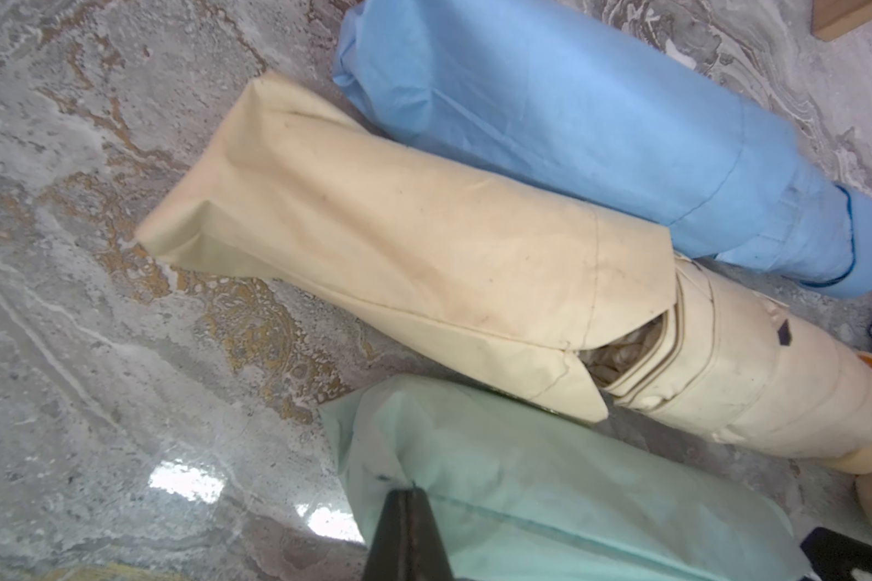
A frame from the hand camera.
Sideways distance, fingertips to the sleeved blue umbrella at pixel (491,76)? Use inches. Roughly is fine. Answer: right: 1 inch
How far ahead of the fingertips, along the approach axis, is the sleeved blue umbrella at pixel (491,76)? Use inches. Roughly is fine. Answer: 3 inches
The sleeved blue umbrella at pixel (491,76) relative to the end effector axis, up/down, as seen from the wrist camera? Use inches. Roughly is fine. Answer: up: 4 inches
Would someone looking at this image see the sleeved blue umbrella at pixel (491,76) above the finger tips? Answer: yes
